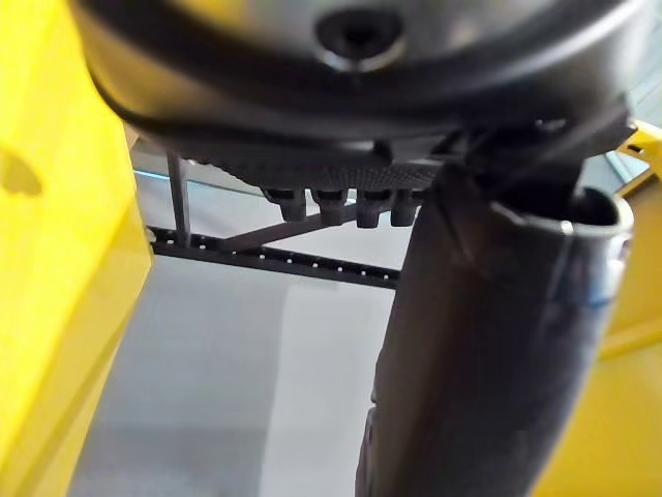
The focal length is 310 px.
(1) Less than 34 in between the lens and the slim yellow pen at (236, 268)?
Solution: No slim yellow pen in view.
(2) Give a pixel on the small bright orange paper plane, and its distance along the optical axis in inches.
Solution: Not visible.
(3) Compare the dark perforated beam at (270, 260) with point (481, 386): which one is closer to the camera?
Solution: Point (481, 386).
